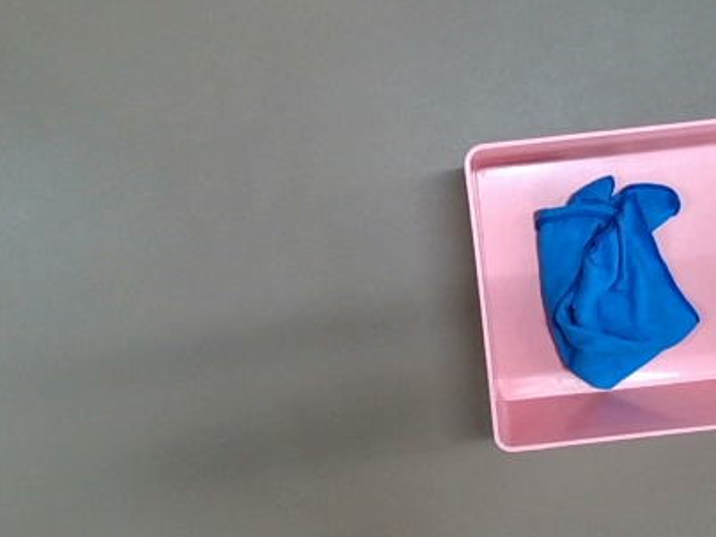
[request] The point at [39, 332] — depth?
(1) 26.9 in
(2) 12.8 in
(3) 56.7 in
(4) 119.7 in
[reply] (1)
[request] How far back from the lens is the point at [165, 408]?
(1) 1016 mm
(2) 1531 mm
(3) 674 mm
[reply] (3)
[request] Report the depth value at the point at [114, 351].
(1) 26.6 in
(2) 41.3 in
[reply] (1)
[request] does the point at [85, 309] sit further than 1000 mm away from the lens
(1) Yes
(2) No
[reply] (2)
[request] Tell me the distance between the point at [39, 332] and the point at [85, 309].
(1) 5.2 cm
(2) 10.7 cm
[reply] (1)
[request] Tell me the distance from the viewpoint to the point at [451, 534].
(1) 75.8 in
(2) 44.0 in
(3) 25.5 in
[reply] (3)
